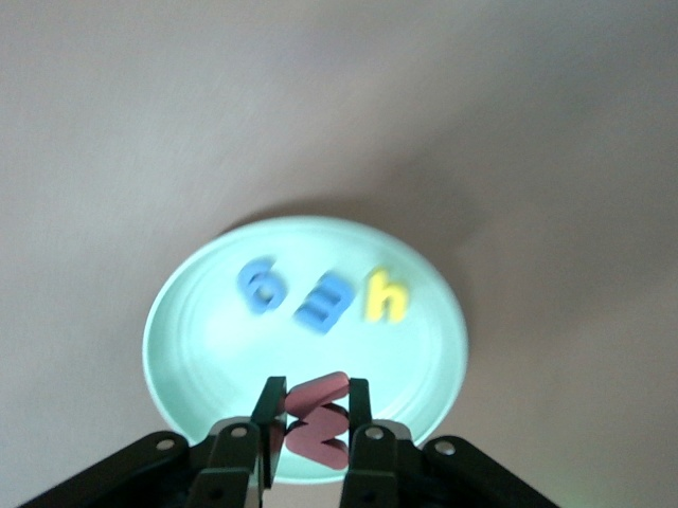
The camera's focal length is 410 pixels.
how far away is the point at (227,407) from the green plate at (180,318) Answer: approximately 0.079 meters
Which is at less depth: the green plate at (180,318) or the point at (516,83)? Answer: the point at (516,83)
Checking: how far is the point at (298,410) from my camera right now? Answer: approximately 0.150 meters
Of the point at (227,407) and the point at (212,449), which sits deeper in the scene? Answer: the point at (227,407)
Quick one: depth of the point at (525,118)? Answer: approximately 0.228 meters
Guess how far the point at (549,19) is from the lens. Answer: approximately 0.209 meters
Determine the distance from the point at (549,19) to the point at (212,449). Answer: approximately 0.246 meters
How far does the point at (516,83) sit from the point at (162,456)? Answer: approximately 0.233 meters
